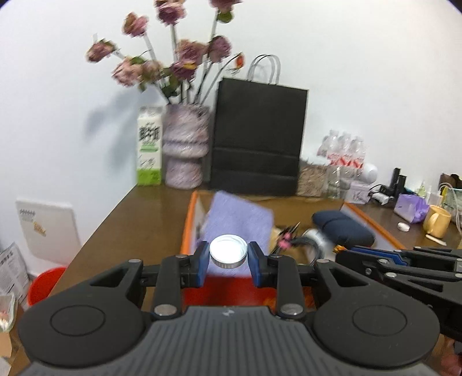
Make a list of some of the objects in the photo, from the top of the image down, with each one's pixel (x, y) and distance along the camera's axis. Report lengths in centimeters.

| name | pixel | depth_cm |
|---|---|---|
| pink dried flower | [134, 25] | 36.7 |
| pink dried flower | [220, 48] | 43.1 |
| pink dried flower | [101, 49] | 38.3 |
| pink dried flower | [188, 52] | 40.3 |
| pink dried flower | [151, 69] | 48.8 |
| pink dried flower | [182, 71] | 43.4 |
| pink dried flower | [127, 74] | 39.6 |
| black paper bag | [258, 135] | 58.6 |
| marbled flower vase | [185, 136] | 55.6 |
| clear plastic water bottle | [333, 152] | 68.3 |
| green white milk carton | [149, 163] | 60.0 |
| purple cloth | [228, 213] | 30.3 |
| orange cardboard box | [216, 290] | 19.5 |

